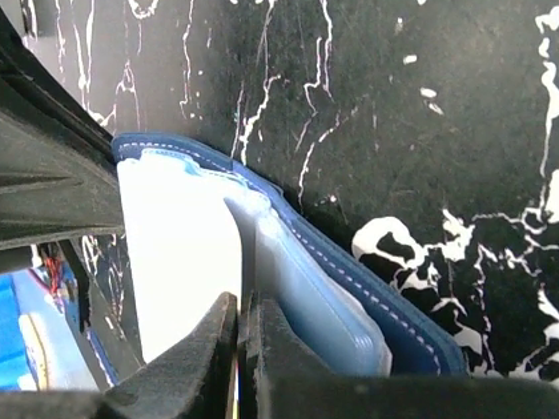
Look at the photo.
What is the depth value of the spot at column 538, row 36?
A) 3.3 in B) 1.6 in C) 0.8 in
A
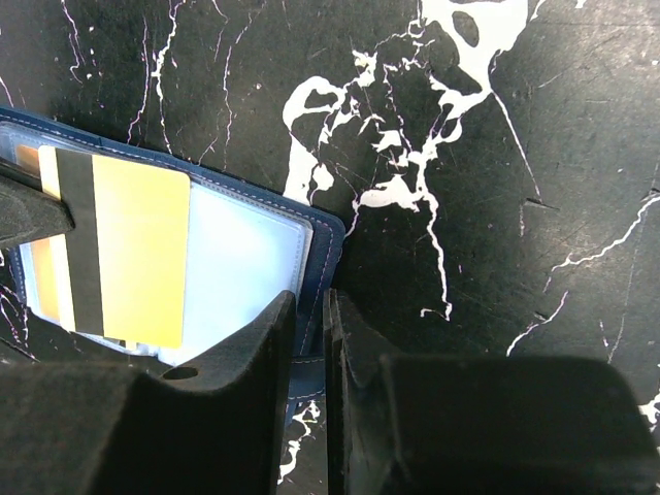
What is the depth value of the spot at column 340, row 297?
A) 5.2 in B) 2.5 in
A
